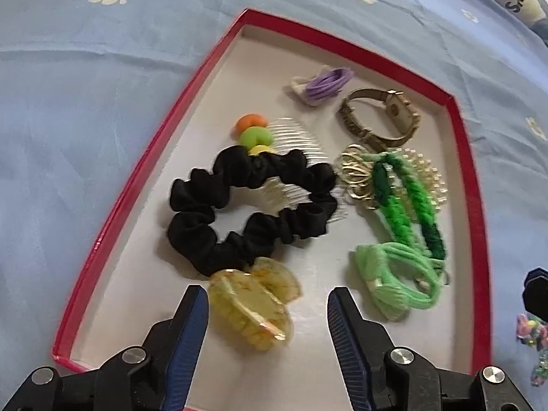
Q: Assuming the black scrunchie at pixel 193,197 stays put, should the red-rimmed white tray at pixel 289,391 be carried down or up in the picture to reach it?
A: up
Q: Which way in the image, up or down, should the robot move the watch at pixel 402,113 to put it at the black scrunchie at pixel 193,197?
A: down
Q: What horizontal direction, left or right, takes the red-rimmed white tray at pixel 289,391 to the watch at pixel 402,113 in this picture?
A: right
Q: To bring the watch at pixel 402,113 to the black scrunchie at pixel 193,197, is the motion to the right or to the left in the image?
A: left
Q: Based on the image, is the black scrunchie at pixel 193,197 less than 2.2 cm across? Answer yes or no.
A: no
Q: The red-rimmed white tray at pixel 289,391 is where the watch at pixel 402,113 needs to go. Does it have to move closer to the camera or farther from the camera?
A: closer
